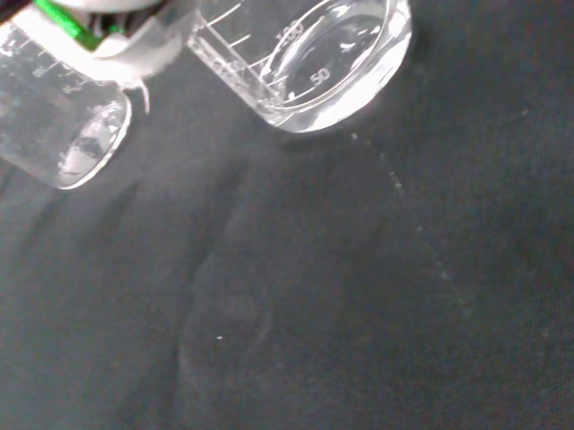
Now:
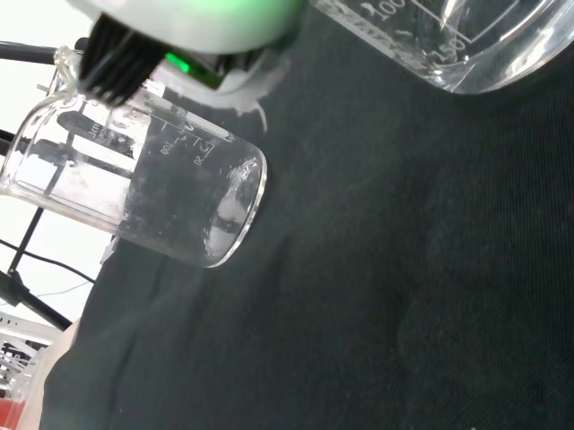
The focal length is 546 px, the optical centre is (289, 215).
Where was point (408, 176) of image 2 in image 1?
[231, 167]
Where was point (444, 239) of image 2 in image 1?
[239, 220]
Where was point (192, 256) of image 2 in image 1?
[45, 174]
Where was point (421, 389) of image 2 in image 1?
[199, 311]
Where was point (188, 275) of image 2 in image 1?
[38, 187]
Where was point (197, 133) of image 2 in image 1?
[71, 69]
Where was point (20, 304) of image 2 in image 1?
out of view
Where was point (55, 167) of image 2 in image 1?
out of view
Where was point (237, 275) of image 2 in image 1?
[85, 201]
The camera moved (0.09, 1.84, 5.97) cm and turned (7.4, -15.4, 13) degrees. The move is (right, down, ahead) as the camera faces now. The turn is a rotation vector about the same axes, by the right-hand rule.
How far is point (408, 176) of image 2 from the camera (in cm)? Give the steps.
Same point in image 1: (231, 167)
Lens distortion: small
Corrected for the turn = (231, 167) rotated by (-7.4, 15.4, -13) degrees = (376, 235)
Shift in y = 235 - 176 = 59 px
Pixels from centre = 235 - 215 = 20 px
Depth = (focal length × move down - pixels from centre × move ahead) / shift = (546 × 1.84 - 20 × 5.97) / 59 = (1004.64 - 119.4) / 59 = 885.24 / 59 = 15.0 cm
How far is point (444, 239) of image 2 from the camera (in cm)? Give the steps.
Same point in image 1: (239, 220)
Lens distortion: small
Corrected for the turn = (239, 220) rotated by (-7.4, 15.4, -13) degrees = (397, 286)
Shift in x = 397 - 444 = -47 px
Pixels from centre = 397 - 289 = 108 px
Depth = (focal length × move right - pixels from centre × move ahead) / shift = (546 × 0.09 - 108 × 5.97) / (-47) = (49.14 - 644.76) / (-47) = -595.62 / (-47) = 12.7 cm
